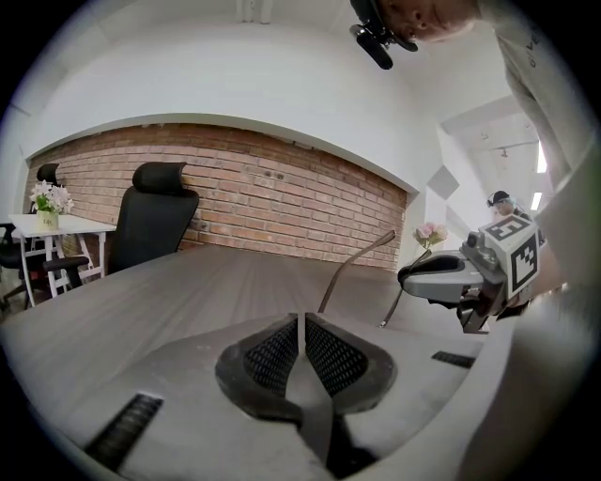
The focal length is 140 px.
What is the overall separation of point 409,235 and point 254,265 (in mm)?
1202

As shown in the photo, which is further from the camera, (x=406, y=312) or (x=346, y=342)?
(x=406, y=312)

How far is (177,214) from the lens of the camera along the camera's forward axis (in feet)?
1.705

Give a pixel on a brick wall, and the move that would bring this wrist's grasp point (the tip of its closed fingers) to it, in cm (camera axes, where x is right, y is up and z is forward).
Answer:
(282, 203), offset (-12.8, 26.6, 68.9)

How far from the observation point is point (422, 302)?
1.136 feet

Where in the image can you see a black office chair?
(155, 211)

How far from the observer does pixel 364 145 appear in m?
0.769

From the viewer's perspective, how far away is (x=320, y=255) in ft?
2.918

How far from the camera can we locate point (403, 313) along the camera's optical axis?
276mm

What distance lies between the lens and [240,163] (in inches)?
28.12

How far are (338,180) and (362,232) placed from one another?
39.7 centimetres

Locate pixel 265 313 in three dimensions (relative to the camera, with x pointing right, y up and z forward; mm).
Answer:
(-63, -124, 219)

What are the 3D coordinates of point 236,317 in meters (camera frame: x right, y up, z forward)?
(-0.102, -0.118, 0.190)

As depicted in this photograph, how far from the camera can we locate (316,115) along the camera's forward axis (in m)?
0.669

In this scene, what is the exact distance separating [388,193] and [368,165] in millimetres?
333

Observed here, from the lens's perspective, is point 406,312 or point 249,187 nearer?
point 406,312

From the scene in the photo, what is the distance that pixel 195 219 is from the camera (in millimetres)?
669

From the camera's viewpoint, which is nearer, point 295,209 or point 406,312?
point 406,312

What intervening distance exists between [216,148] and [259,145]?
0.256m
